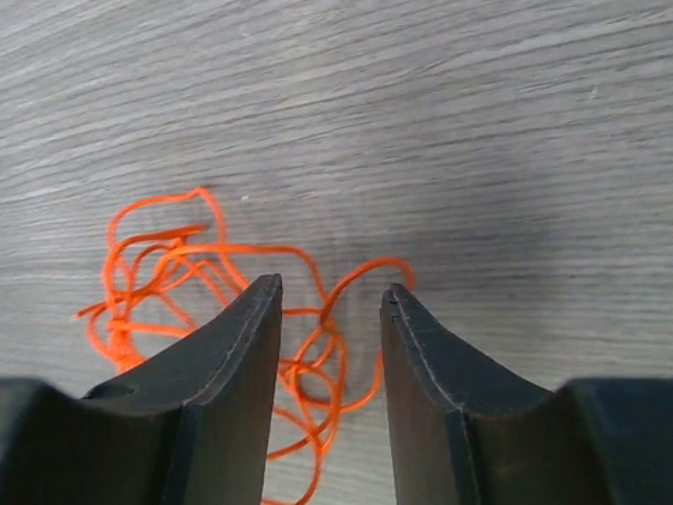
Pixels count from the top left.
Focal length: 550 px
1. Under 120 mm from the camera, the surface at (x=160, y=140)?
No
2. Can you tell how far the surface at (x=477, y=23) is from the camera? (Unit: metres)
0.133
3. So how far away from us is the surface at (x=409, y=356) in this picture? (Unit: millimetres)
98
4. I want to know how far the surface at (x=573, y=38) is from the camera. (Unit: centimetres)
12.3
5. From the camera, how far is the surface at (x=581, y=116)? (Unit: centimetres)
12.5
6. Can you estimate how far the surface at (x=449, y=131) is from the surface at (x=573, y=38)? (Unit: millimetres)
36
